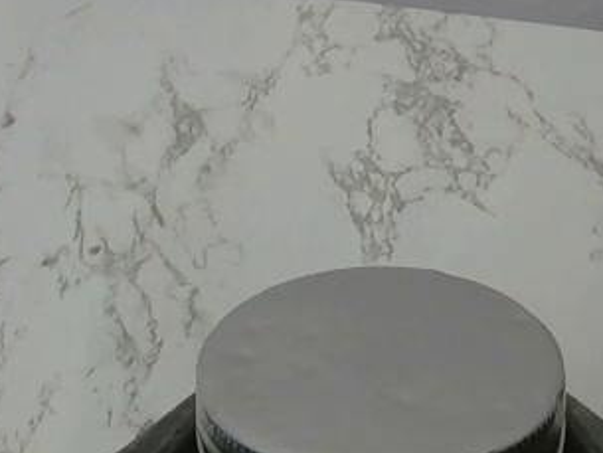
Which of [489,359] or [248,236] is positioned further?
[248,236]

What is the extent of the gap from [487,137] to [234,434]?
0.792 ft

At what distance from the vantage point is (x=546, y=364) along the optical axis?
0.116 m

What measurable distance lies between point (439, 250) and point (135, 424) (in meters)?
0.126

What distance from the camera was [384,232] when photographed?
0.974 ft

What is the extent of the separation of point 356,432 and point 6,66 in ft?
0.934

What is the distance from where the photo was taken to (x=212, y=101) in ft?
1.090

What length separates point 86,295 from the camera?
28.2cm

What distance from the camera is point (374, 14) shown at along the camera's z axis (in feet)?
1.186

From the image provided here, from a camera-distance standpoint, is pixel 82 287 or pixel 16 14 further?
pixel 16 14

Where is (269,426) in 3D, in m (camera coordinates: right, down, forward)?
(-0.004, 0.028, 0.108)

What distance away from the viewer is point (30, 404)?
26.0 cm

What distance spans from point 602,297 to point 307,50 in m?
0.165

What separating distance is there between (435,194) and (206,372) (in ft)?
0.658

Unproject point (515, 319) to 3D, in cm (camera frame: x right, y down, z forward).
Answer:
(3.6, 1.6, 12.8)

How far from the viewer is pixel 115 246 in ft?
0.964

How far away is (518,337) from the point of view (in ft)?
0.404

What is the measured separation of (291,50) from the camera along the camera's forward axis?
348 millimetres

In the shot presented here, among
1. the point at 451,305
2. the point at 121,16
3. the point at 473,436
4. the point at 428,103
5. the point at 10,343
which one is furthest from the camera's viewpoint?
the point at 121,16

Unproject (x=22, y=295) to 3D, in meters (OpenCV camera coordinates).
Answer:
(-0.097, 0.025, 0.283)

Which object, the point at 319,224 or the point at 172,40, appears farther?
the point at 172,40

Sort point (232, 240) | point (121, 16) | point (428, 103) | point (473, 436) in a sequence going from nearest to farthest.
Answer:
point (473, 436) → point (232, 240) → point (428, 103) → point (121, 16)

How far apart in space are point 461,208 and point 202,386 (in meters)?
0.203
